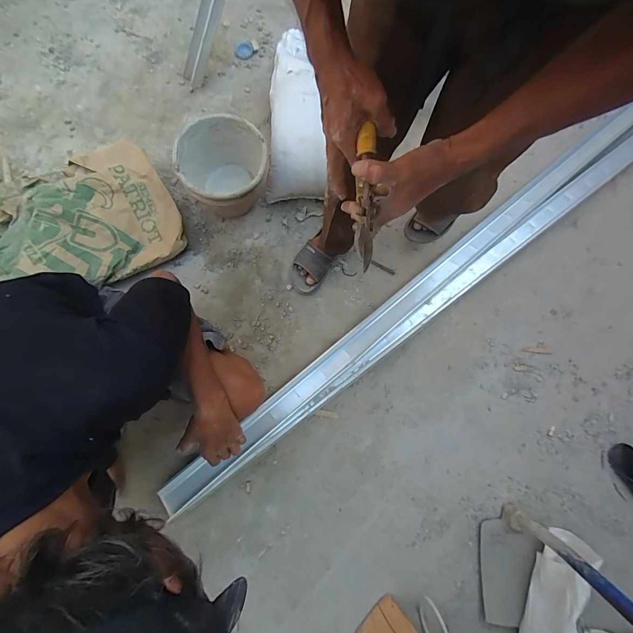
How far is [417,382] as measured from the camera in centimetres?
106.8

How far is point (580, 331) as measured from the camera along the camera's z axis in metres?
1.152

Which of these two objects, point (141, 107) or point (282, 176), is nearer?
point (282, 176)

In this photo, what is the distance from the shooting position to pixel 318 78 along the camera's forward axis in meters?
0.383

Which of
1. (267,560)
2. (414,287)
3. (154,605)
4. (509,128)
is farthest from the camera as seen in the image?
(414,287)

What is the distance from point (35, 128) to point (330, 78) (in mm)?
1279

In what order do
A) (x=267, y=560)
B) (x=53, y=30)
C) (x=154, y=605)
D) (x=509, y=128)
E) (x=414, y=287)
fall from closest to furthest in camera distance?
(x=154, y=605), (x=509, y=128), (x=267, y=560), (x=414, y=287), (x=53, y=30)

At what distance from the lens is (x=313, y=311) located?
3.468ft

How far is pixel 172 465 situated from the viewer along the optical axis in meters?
0.885

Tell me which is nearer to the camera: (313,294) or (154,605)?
(154,605)

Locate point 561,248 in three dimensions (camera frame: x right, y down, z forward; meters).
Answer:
(0.833, -0.233, 1.216)

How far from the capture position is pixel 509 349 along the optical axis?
43.66 inches

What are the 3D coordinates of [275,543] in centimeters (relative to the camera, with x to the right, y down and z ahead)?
(-11.3, 60.2, 91.1)

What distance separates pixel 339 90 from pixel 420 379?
873 mm

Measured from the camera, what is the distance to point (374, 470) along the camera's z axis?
0.984m

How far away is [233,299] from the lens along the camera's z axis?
1.041 meters

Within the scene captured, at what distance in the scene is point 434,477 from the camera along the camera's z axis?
999 mm

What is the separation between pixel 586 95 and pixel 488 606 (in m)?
1.148

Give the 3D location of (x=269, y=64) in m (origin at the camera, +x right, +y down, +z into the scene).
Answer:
(-0.179, -0.947, 1.256)

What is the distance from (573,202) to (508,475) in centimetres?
93.2

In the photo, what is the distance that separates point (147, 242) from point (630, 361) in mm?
1561

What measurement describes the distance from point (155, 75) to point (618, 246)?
68.16 inches

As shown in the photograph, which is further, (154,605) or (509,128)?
(509,128)
